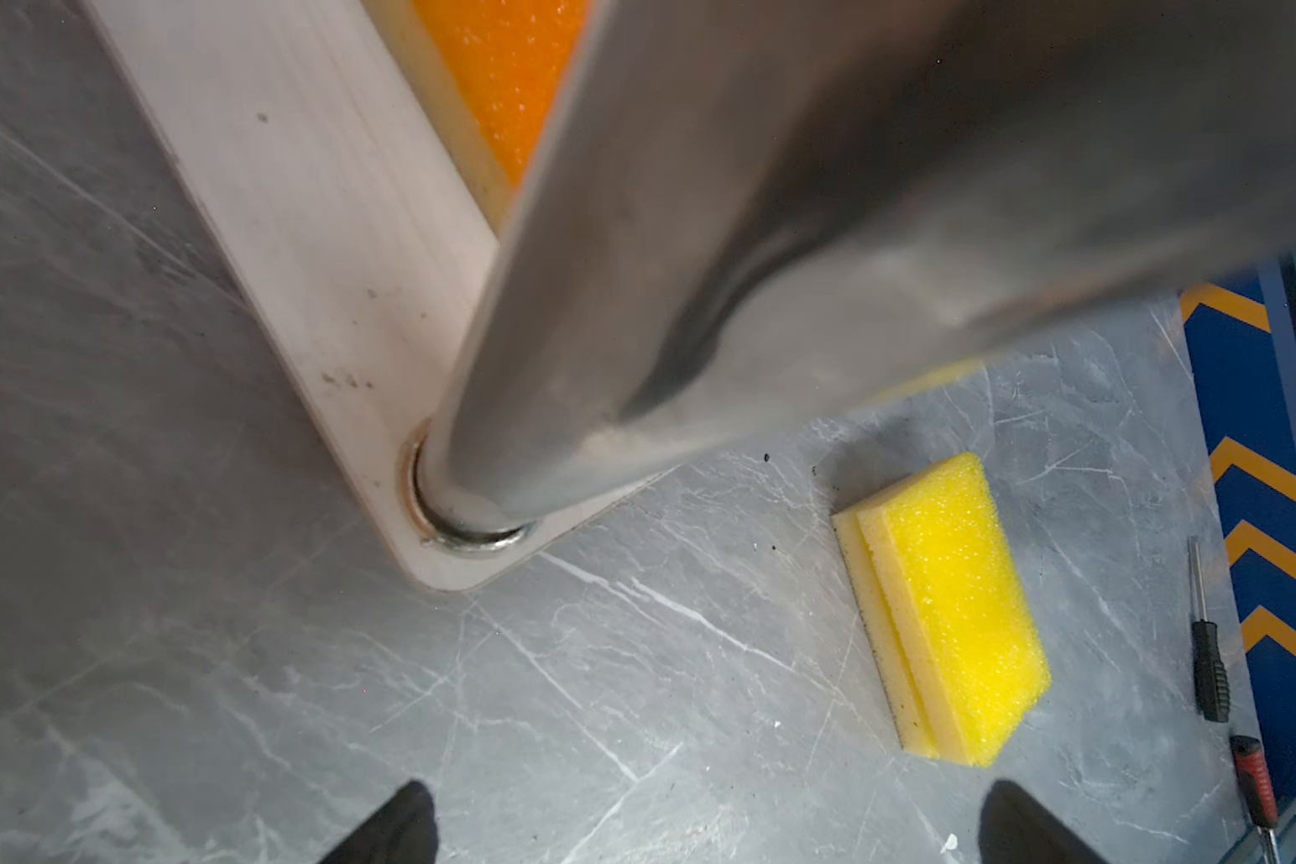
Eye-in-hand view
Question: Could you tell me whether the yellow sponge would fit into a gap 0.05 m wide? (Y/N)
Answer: N

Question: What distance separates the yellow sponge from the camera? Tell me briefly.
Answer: 0.246 m.

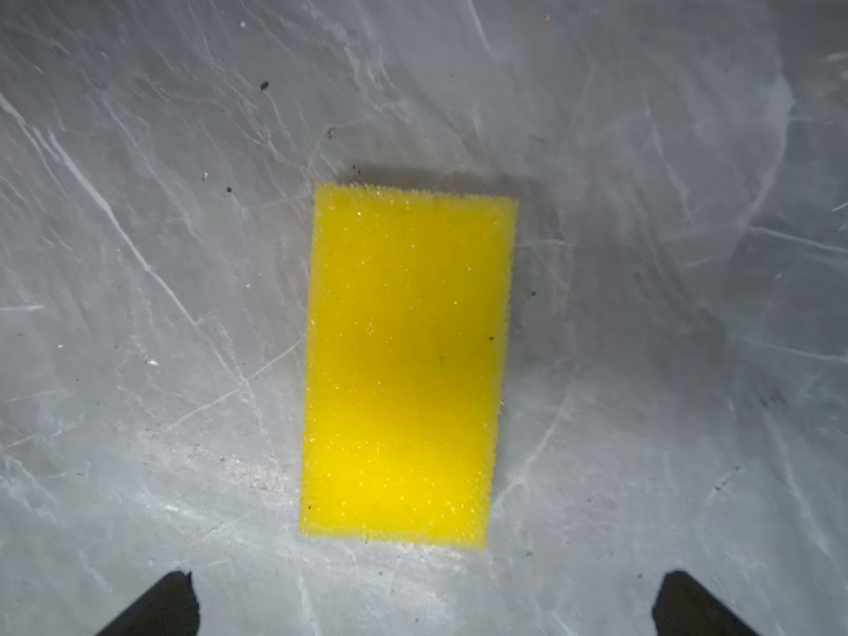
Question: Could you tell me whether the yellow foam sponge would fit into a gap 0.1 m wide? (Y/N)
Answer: Y

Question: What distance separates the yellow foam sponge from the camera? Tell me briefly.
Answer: 0.159 m.

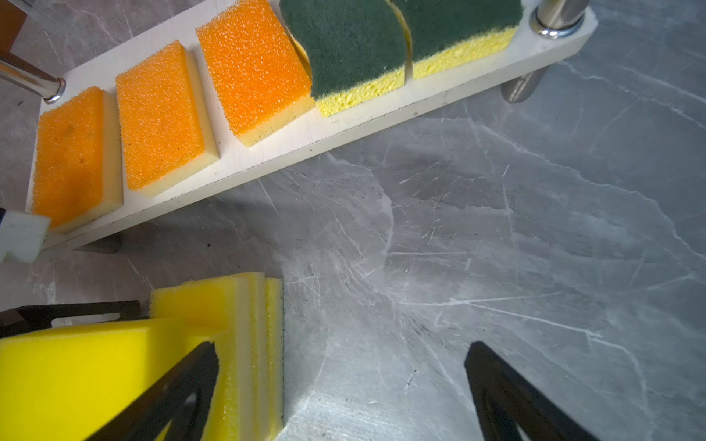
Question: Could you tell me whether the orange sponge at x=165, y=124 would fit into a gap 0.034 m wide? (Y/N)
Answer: N

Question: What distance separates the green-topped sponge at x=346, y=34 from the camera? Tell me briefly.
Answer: 0.173 m.

